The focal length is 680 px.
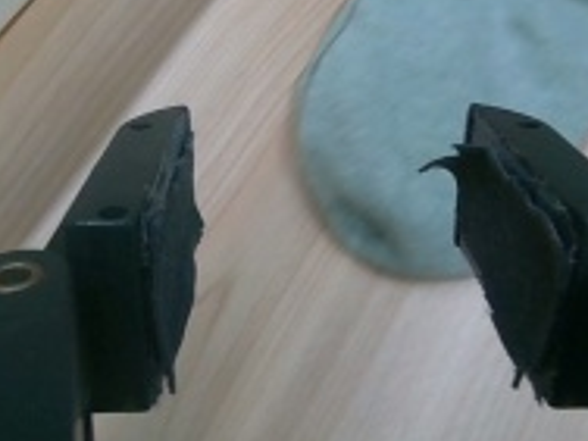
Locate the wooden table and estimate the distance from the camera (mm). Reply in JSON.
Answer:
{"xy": [370, 426], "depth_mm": 171}

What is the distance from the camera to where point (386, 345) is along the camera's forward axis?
0.18m

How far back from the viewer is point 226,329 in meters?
0.17

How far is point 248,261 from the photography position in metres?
0.18

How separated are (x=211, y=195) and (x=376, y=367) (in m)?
0.06

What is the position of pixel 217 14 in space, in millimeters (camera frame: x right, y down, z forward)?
(-23, -62, 200)

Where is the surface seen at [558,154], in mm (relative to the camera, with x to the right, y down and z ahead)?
(35, -9, 89)

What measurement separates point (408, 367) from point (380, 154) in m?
0.06

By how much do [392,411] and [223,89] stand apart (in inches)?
3.88

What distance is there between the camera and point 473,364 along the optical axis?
18.0 centimetres

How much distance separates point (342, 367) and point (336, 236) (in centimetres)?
3.4

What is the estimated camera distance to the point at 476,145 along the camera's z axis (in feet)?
0.33

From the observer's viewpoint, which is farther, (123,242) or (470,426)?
(470,426)

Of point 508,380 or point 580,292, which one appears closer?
point 580,292

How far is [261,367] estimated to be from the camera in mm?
171

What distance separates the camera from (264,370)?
171mm

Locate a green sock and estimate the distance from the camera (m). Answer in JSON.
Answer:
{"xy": [486, 35], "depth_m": 0.201}

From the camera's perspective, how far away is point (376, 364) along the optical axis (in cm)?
17.6

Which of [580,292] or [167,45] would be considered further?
[167,45]
